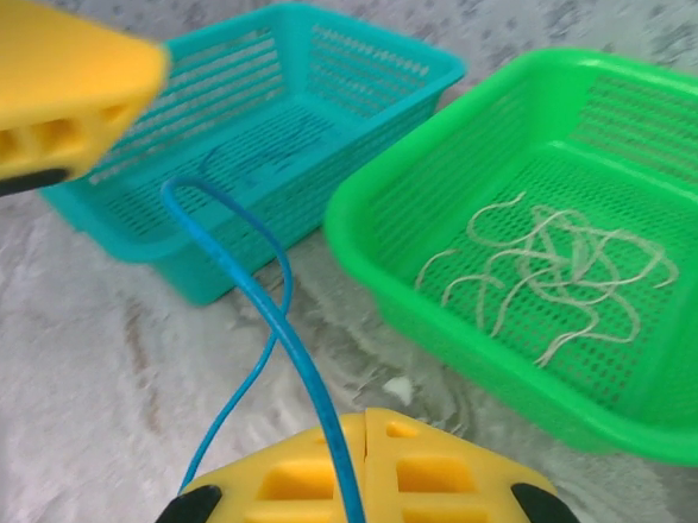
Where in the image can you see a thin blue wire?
(243,277)

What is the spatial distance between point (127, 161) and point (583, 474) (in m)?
0.476

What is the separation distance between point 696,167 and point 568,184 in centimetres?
11.1

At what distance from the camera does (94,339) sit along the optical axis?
35.5cm

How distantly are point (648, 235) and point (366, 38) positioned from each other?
336 millimetres

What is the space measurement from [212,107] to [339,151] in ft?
0.818

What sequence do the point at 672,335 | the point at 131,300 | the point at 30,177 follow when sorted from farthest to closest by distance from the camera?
the point at 131,300 → the point at 672,335 → the point at 30,177

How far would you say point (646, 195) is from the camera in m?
0.443

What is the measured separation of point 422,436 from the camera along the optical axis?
0.258 feet

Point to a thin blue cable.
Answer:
(289, 329)

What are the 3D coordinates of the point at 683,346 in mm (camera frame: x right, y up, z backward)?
(230, -59, -312)

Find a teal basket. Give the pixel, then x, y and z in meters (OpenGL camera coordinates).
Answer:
(370, 62), at (0.023, 0.214, -0.496)

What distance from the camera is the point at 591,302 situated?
0.353m

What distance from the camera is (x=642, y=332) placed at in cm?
33.8

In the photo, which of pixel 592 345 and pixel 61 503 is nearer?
pixel 61 503

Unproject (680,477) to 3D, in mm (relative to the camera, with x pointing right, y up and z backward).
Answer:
(202, -131, -276)

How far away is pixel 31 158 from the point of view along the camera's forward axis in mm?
111

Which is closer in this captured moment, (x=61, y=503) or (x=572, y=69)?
(x=61, y=503)

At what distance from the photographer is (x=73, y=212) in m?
0.294

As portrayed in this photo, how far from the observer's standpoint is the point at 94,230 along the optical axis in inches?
11.13
